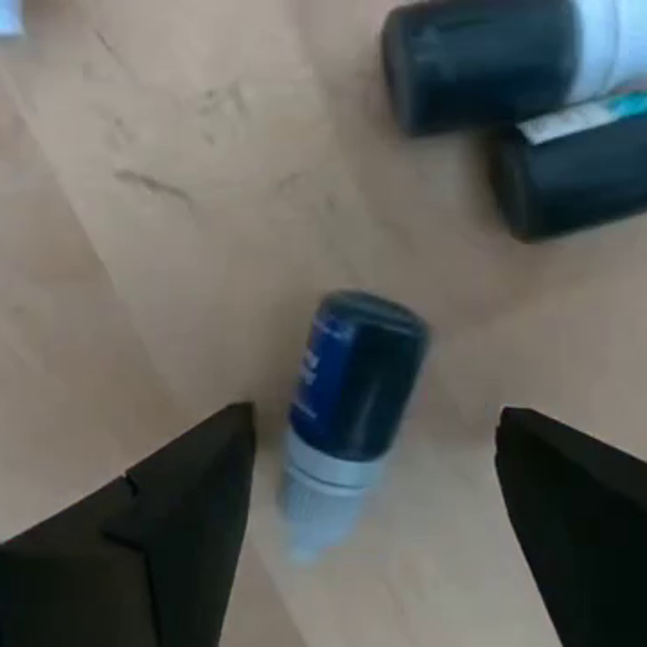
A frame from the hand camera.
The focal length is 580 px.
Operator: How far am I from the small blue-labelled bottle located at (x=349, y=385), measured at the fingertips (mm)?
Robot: 18 mm
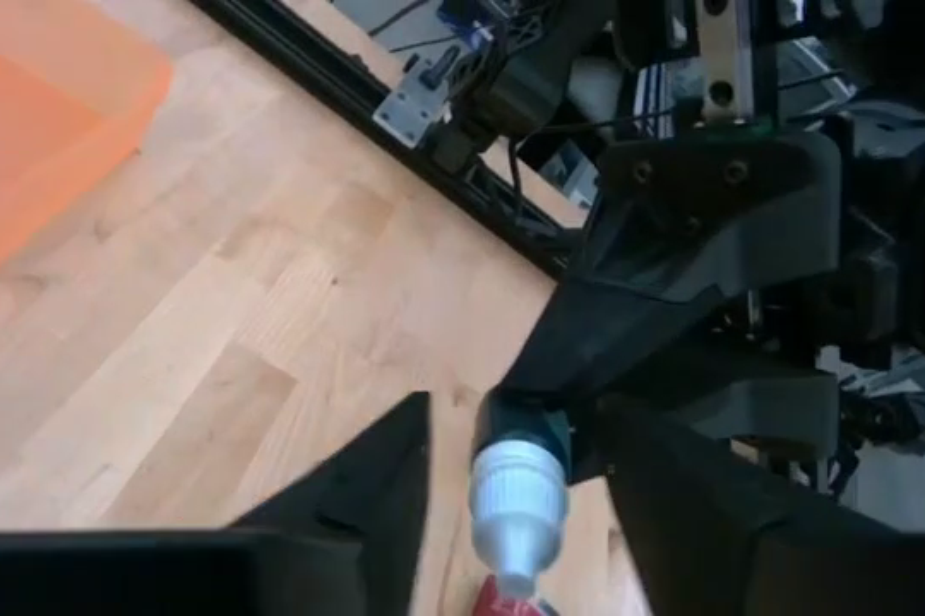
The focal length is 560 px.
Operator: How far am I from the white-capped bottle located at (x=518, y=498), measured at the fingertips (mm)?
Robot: 23 mm
